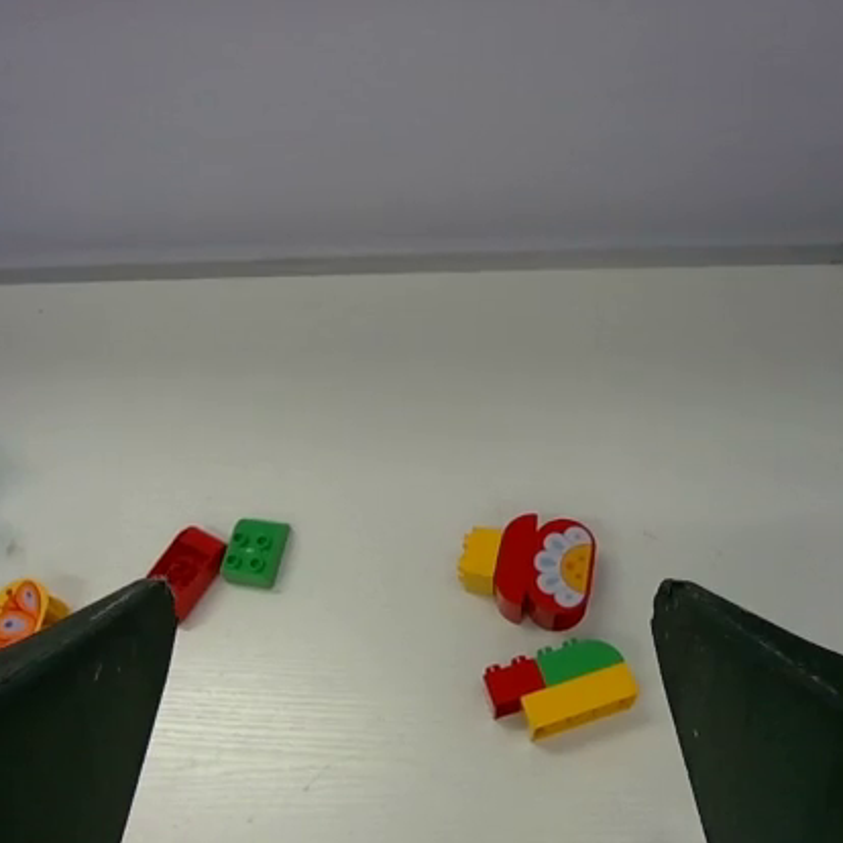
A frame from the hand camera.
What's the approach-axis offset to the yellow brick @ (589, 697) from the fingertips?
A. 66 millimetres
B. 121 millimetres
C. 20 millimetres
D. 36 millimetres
B
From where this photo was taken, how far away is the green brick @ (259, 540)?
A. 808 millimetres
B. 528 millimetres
B
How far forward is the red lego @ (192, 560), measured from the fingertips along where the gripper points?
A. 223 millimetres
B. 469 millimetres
A
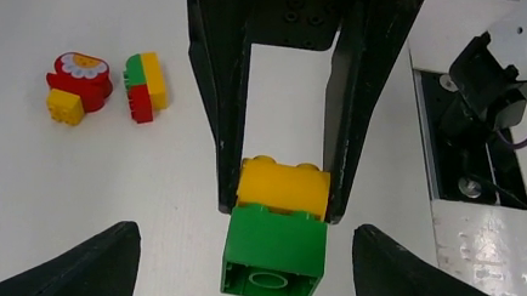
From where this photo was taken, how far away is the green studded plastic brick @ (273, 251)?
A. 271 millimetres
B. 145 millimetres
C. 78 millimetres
B
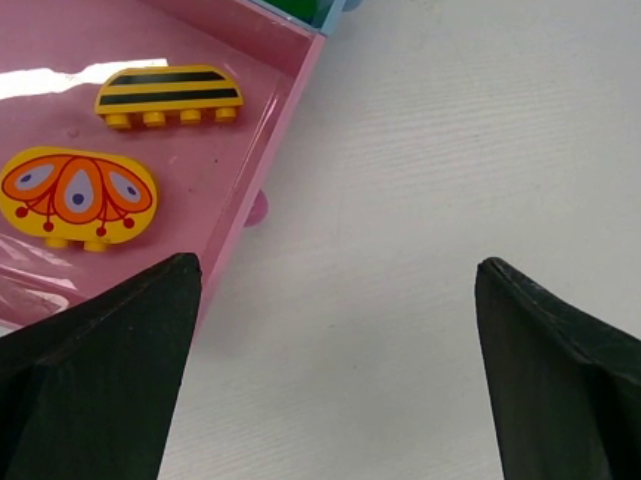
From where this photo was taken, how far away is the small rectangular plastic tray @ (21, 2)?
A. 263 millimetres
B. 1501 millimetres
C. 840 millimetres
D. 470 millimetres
A
